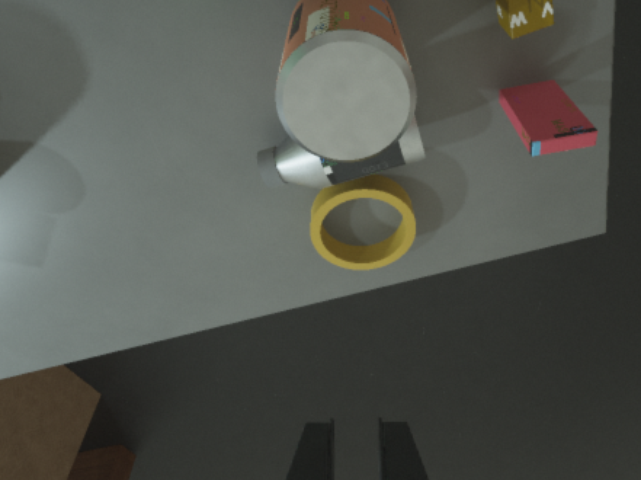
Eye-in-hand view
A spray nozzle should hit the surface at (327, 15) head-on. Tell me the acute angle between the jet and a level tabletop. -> 0°
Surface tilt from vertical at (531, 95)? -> 0°
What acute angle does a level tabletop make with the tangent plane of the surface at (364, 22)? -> 90°
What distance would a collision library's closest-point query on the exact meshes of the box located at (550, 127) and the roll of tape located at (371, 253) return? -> 0.106 meters
